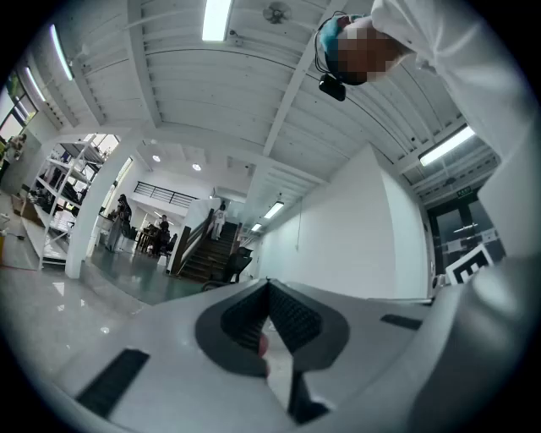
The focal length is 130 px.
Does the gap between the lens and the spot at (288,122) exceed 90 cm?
Yes.
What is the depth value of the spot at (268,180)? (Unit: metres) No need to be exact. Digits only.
2.75
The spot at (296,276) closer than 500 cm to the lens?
Yes.
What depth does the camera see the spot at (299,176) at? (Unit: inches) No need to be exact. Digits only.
96
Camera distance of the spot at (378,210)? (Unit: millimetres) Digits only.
1165
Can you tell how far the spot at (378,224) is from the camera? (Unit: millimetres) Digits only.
1132
